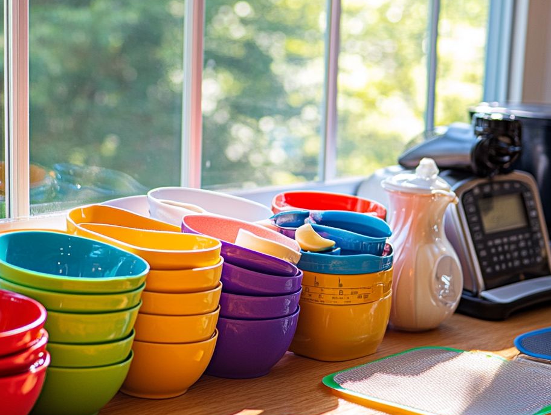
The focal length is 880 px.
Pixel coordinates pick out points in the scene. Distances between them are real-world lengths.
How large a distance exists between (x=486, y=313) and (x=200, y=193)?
0.50 meters

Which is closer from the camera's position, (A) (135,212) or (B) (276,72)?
(A) (135,212)

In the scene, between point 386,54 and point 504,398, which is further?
point 386,54

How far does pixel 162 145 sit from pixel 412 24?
28.8 inches

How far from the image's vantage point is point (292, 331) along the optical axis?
1.12m

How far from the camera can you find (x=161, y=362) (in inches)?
39.6

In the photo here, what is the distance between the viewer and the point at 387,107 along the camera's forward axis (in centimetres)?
195

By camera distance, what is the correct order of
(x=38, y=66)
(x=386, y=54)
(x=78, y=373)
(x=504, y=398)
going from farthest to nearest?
1. (x=386, y=54)
2. (x=38, y=66)
3. (x=504, y=398)
4. (x=78, y=373)

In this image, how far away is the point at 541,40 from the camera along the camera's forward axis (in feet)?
7.01

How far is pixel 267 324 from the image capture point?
3.54 ft

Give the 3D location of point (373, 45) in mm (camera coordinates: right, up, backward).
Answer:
(212, 349, -1891)

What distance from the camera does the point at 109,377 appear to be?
937mm

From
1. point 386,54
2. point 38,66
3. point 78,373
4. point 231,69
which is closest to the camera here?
point 78,373

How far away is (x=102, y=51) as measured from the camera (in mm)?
1558

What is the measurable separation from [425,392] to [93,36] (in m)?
0.87

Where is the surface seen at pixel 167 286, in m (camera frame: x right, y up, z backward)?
(-0.12, -0.09, -1.00)

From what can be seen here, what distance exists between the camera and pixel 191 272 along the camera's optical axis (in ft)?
3.27

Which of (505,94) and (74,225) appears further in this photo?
(505,94)

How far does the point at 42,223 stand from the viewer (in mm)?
1346

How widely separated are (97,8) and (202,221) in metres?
0.55

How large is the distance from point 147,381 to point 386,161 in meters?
1.07

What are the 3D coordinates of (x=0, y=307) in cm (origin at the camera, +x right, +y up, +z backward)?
(-29, -11, -93)

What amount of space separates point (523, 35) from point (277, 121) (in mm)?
732
